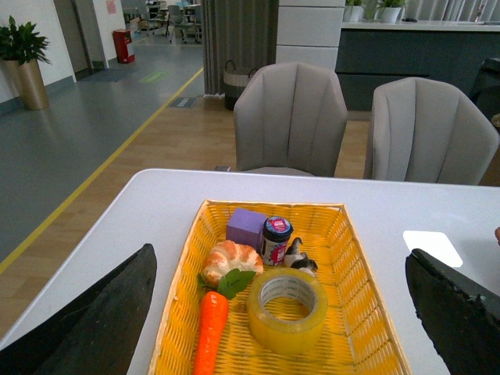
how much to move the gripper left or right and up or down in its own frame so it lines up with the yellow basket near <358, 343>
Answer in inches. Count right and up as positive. [+5.4, -12.4]
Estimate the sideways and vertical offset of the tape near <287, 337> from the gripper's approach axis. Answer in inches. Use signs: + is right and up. [+1.5, -11.2]
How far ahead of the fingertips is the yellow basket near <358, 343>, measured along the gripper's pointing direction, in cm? 18.1
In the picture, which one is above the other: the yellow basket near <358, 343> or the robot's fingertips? the robot's fingertips
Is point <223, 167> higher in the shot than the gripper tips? yes
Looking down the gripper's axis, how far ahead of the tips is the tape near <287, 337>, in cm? 16.9
